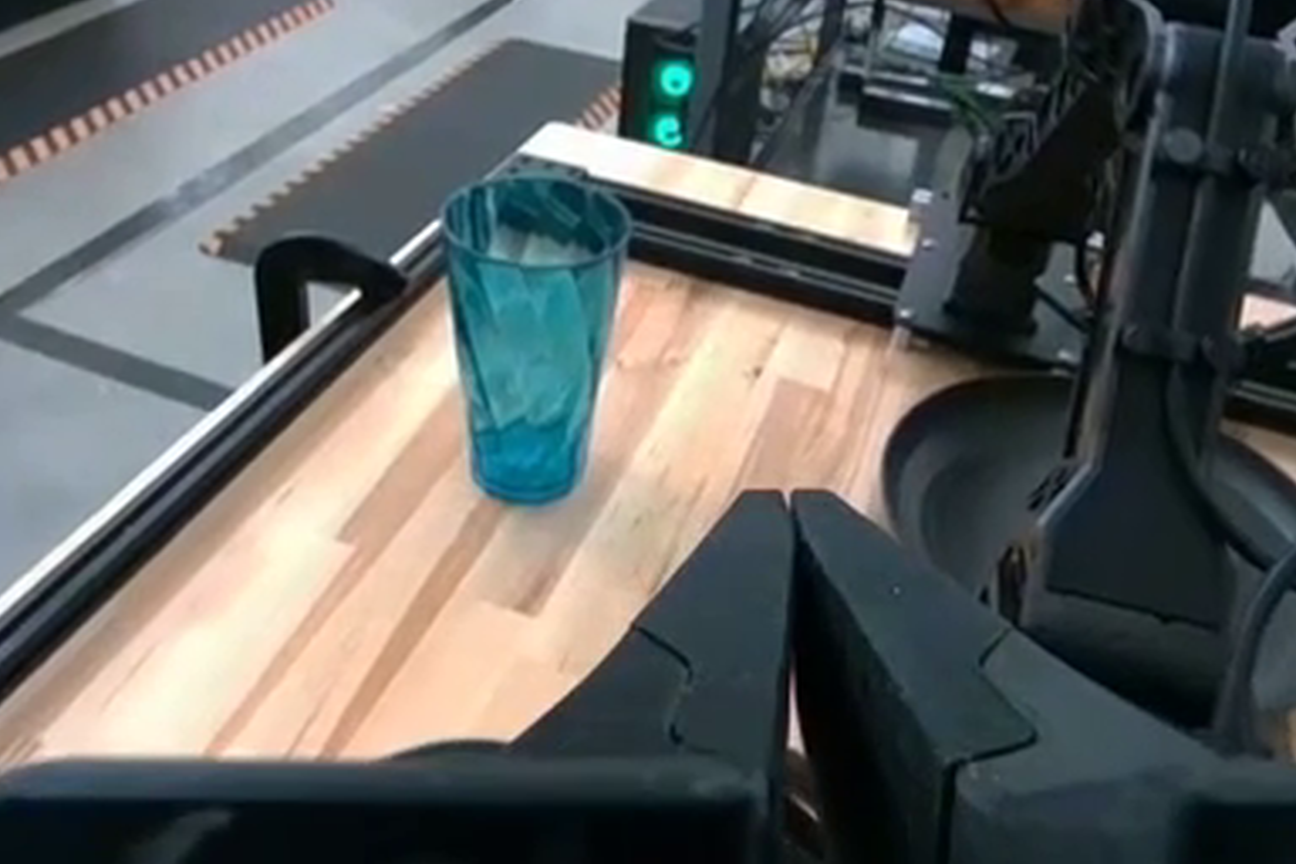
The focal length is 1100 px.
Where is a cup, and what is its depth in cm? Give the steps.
Position in the image: (534, 227)
Edge pixels: (536, 177), (536, 501)
Span in the image = 501 - 177 = 324 px
True span ≈ 17.3 cm
Distance from the camera = focal length × true span / span in the image = 1100 × 17.3 / 324 = 58.7 cm
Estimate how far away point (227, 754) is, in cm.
46.1
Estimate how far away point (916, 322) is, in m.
0.755
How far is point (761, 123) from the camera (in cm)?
242.6
